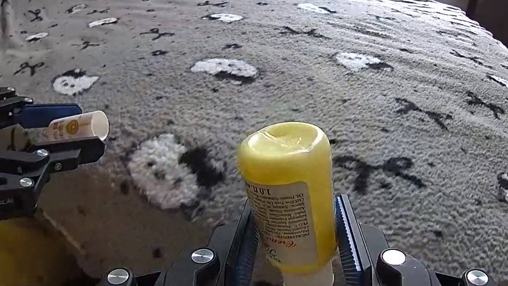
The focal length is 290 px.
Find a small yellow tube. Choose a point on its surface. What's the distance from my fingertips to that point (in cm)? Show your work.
Where the fingertips would meet: pixel (297, 212), depth ≈ 12.9 cm
Small yellow tube: pixel (284, 160), depth ≈ 8.4 cm
Forward = object depth − fingertip depth = 8.4 − 12.9 = -4.5 cm
Right of the fingertips ≈ -0.4 cm
Down from the fingertips ≈ -2.9 cm
Distance = √(forward² + right² + down²) = √((-4.5)² + (-0.4)² + (-2.9)²) = 5.4 cm
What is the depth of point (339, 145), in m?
0.27
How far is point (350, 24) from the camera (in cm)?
59.9
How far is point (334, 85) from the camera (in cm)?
37.2
